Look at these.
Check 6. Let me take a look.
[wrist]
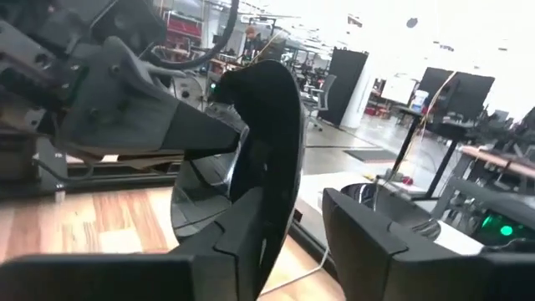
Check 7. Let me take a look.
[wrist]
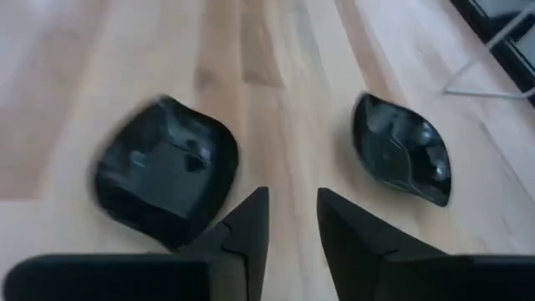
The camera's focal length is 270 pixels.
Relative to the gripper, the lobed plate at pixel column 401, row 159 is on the right.
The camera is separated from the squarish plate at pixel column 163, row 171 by 18.7 cm.
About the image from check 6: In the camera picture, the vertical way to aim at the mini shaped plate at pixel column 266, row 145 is up.
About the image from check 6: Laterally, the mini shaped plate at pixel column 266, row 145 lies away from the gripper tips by 1.1 cm to the left.
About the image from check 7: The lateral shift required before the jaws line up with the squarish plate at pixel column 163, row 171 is 8.2 cm to the left.
